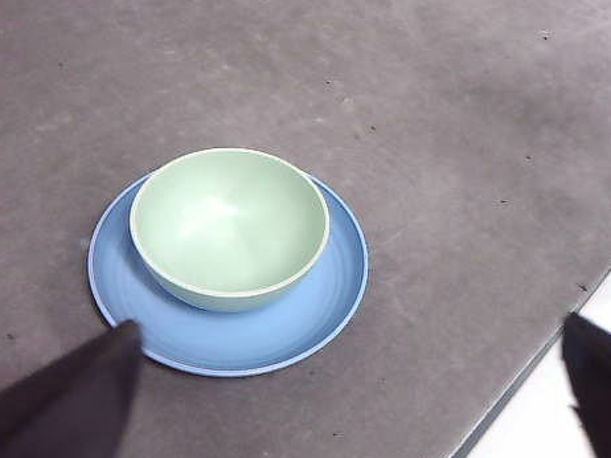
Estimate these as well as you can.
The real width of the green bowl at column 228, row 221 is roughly 14 cm.
